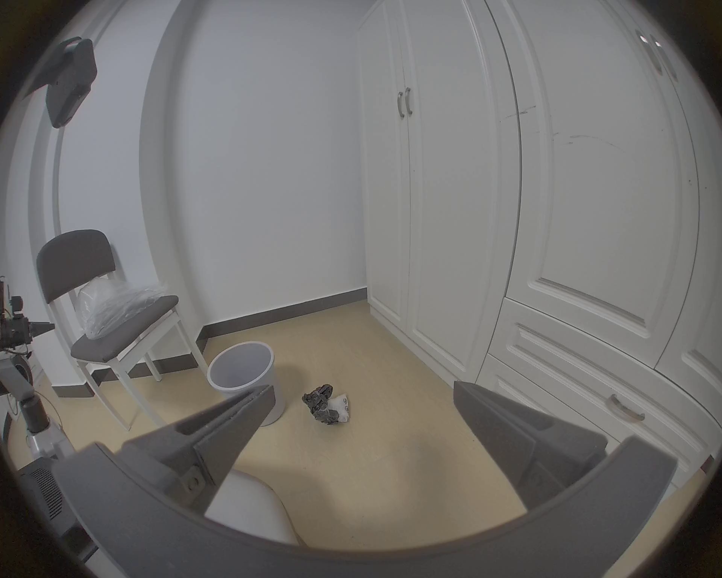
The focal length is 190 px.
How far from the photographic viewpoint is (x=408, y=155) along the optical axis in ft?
2.003

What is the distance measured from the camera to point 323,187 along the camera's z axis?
3.493 feet

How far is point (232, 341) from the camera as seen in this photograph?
101.0 cm

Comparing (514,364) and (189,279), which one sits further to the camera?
(189,279)

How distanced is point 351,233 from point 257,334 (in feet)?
2.874

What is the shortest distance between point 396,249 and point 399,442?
730 mm

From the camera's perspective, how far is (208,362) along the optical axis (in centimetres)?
83.2

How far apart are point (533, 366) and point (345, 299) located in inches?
46.07

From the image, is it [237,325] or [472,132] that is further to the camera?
[237,325]

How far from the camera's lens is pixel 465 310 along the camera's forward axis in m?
0.558

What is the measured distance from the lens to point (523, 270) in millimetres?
368

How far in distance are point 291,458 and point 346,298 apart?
1049 millimetres

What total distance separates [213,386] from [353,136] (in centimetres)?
141.2

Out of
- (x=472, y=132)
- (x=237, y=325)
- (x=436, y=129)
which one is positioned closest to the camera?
(x=472, y=132)

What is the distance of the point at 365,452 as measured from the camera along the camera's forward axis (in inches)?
19.13

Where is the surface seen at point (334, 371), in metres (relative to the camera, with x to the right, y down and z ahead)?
(-0.115, 0.365, 0.818)

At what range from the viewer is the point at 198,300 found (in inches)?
37.12

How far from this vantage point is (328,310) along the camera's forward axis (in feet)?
4.409

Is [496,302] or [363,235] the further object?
[363,235]

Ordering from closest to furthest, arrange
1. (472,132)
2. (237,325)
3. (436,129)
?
(472,132), (436,129), (237,325)

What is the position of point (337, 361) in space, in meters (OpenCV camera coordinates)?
(-0.109, 0.338, 0.883)

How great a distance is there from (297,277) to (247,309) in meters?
0.379

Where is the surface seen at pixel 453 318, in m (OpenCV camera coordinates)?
(0.311, 0.099, 0.613)
